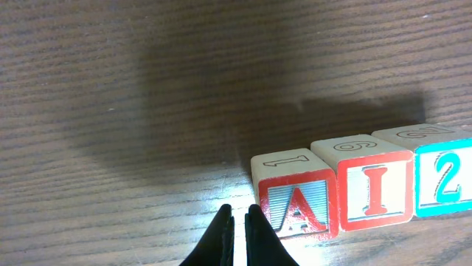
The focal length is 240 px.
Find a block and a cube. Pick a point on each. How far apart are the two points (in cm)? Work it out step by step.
Block: pixel (293, 178), depth ≈ 8.9 cm
Cube: pixel (439, 143), depth ≈ 9.0 cm
Offset in the image plane ≈ 5.7 cm
Depth offset = 9.0 − 8.9 = 0.1 cm
Total distance = √(offset in the image plane² + depth offset²) = √(5.7² + 0.1²) = 5.7 cm
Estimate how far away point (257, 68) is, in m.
0.110
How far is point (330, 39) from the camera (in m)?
0.109
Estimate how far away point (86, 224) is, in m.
0.121
